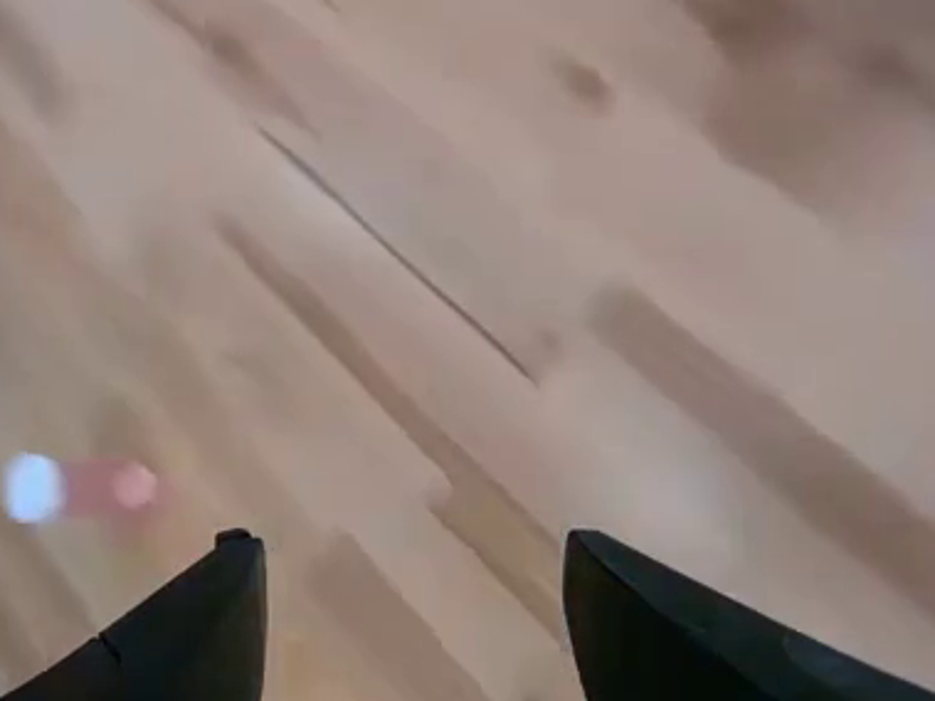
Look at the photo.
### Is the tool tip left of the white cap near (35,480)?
No.

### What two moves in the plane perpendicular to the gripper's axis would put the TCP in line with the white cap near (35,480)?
Left: 13.5 cm, then down: 6.8 cm.

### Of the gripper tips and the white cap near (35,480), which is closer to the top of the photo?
The white cap near (35,480).

